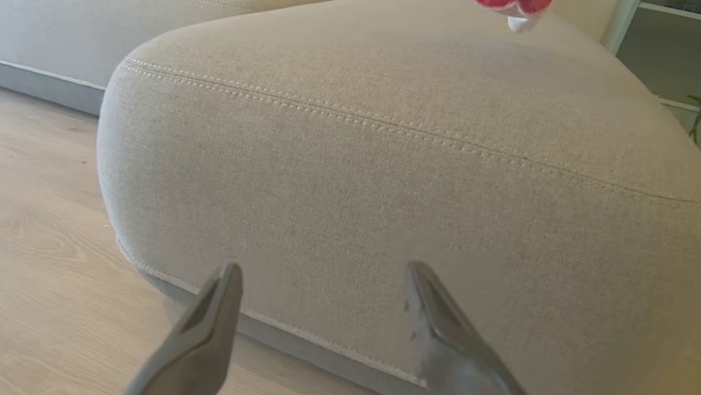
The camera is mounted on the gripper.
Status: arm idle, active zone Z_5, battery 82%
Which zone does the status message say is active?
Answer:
Z_5
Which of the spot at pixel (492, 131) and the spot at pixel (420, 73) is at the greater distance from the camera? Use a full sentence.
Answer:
Looking at the spot at pixel (492, 131) and the spot at pixel (420, 73), the one further back is the spot at pixel (420, 73).
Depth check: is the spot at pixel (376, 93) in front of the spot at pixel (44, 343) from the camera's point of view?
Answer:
yes
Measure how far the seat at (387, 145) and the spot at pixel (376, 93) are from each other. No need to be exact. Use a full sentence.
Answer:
distance from the seat at (387, 145) to the spot at pixel (376, 93) is roughly 46 mm
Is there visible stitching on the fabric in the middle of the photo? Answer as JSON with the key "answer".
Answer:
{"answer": "yes"}
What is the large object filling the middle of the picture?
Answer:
It is a rounded, fabric-covered piece of seating, like an ottoman or part of a sofa.
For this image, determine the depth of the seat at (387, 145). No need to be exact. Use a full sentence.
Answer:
From the viewpoint of this photo, the seat at (387, 145) is 302 mm away.
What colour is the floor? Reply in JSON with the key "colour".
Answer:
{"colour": "light brown"}
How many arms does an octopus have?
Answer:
An octopus has eight arms.
